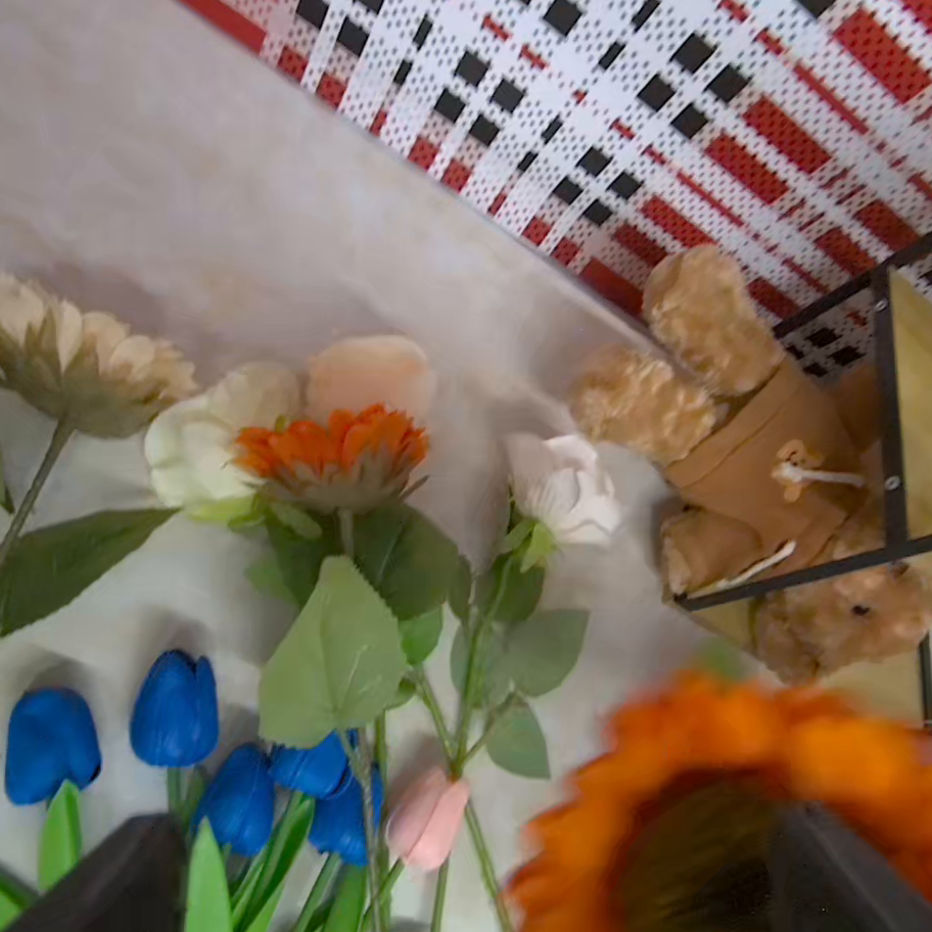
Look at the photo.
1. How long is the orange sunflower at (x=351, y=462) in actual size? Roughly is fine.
3 inches
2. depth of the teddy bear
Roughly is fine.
18 inches
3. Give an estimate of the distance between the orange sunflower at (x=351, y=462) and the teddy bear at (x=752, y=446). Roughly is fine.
11 inches
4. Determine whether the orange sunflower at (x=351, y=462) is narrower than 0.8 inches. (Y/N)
N
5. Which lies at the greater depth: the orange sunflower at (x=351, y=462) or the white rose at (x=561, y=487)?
the white rose
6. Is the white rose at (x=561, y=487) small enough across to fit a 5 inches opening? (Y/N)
Y
